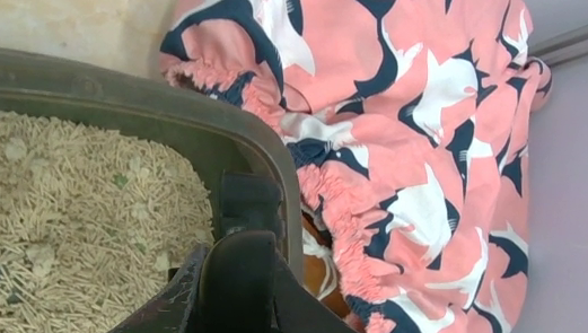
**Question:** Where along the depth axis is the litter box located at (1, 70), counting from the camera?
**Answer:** 6.2 inches

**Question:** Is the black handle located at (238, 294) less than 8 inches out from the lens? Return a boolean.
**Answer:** True

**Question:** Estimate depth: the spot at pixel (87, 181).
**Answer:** 10.4 inches

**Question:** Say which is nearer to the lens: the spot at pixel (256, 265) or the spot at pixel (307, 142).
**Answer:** The spot at pixel (256, 265)

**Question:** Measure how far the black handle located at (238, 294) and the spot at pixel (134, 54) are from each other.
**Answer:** 10.2 inches

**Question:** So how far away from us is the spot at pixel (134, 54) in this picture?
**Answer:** 12.6 inches

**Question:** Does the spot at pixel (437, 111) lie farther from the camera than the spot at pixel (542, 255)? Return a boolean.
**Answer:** False

